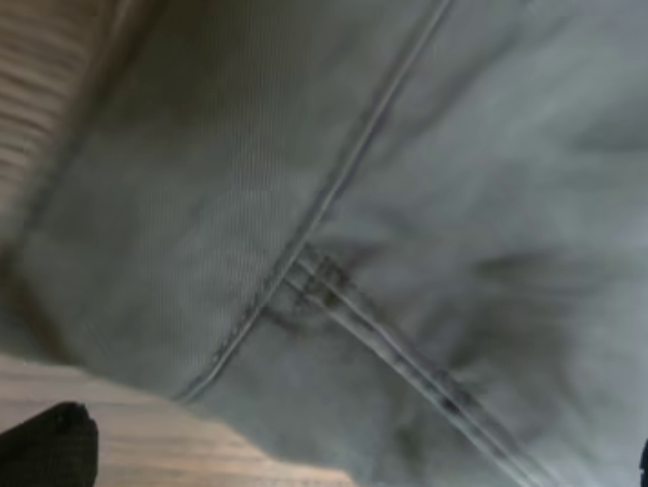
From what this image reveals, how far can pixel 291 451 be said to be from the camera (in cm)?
16.0

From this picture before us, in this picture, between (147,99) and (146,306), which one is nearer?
(147,99)

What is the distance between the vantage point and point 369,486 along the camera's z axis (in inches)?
6.67

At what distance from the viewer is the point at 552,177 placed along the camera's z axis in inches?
4.65

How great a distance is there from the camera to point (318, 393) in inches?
5.88

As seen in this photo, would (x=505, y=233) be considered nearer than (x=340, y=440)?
Yes

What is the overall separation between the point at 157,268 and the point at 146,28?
0.162ft

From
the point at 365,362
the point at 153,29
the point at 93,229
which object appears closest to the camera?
the point at 153,29

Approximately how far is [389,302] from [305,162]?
40mm

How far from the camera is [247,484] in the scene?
16.7 cm

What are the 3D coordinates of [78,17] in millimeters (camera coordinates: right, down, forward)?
(-41, -38, 101)

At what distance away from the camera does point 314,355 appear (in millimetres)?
142

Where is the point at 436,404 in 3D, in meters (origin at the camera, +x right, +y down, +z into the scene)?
(0.029, 0.042, 0.152)

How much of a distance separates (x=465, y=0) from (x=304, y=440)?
0.115 meters

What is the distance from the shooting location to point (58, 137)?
11.3 cm

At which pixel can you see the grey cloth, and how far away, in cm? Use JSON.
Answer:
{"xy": [520, 173], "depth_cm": 11.7}

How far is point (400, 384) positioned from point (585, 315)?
0.049 metres

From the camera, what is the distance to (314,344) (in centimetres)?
14.1
